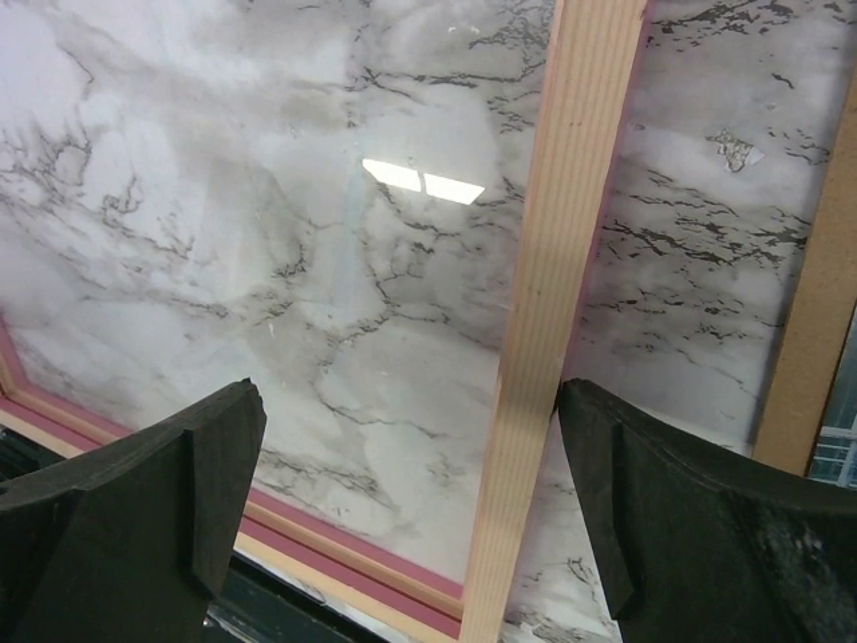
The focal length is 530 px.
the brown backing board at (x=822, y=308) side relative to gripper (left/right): Right.
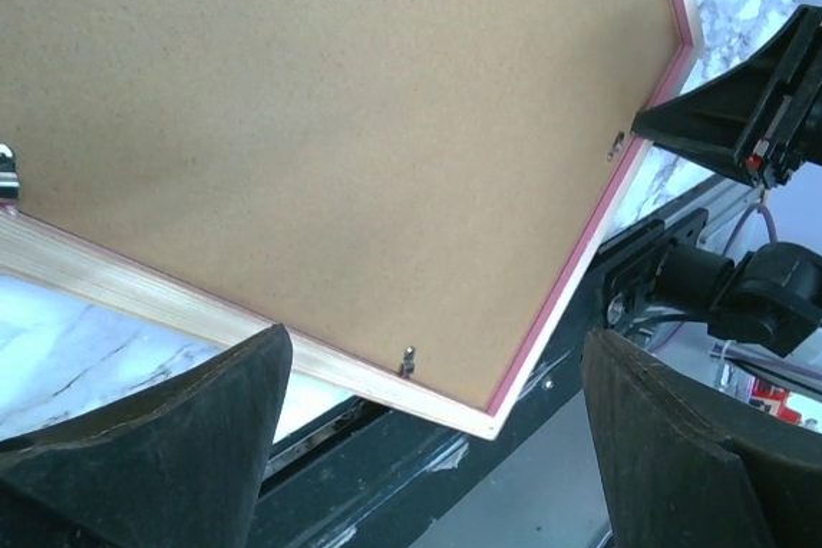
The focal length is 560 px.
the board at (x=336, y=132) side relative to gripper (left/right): Left.
